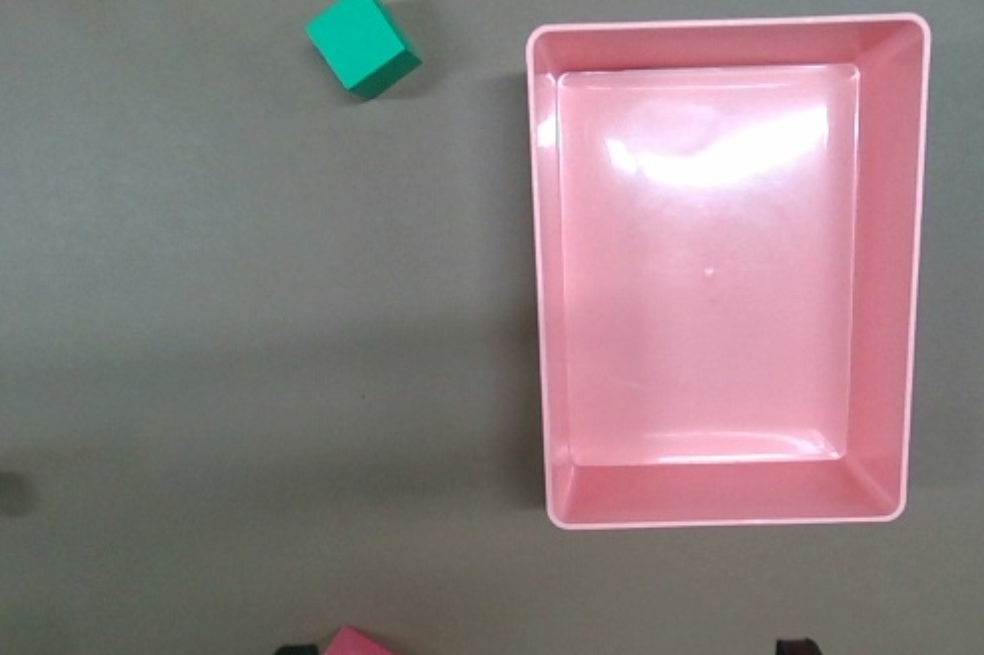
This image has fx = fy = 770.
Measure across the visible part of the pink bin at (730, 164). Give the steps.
Real size ≈ 32.3 cm
Edge pixels: (728, 21), (741, 522)
Apparent size = √((741 − 728)² + (522 − 21)²) = 501 px
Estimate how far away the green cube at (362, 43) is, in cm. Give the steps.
Real size ≈ 5.0 cm
Edge pixels: (331, 66), (393, 22)
Apparent size = √((393 − 331)² + (66 − 22)²) = 76 px
Depth = focal length × real size ÷ apparent size = 770 × 5.0 ÷ 76 = 50.7 cm
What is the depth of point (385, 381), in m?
0.603
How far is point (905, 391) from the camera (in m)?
0.499
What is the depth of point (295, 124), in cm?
56.3
